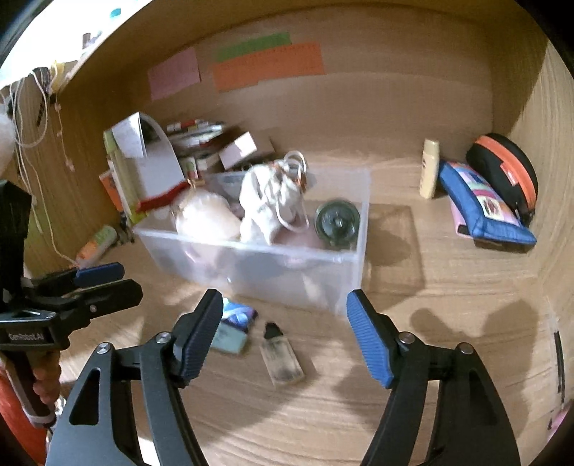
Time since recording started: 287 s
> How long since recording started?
287 s
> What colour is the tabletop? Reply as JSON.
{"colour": "light brown"}
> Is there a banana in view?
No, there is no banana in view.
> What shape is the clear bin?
Rectangular, open-topped box
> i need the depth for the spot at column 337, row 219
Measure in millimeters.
184
